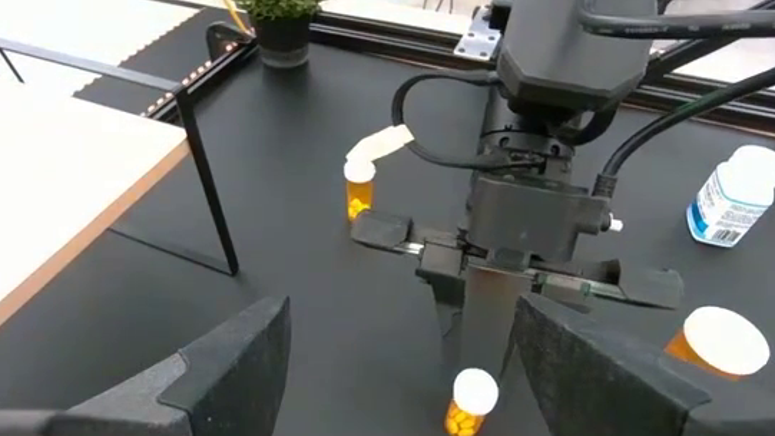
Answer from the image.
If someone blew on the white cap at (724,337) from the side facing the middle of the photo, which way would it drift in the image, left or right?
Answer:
Right
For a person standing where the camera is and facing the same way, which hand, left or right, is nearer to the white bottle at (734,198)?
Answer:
Right
